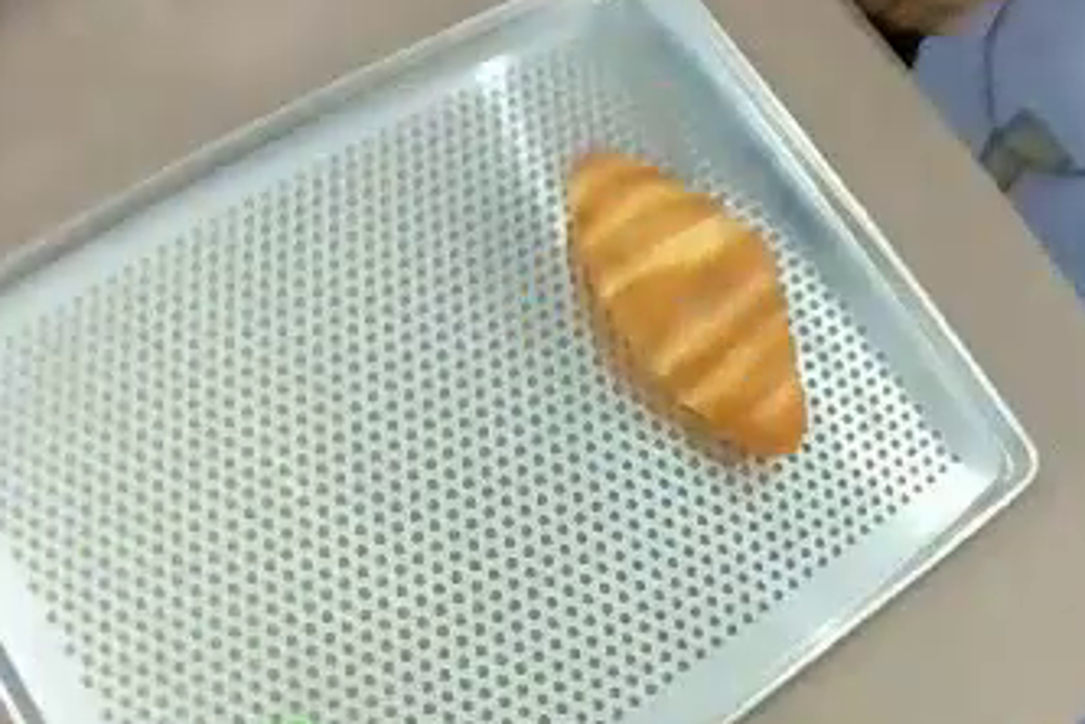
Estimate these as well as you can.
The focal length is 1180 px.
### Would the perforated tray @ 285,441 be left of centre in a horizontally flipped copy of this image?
no

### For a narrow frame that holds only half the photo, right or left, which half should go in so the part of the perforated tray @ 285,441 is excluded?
right

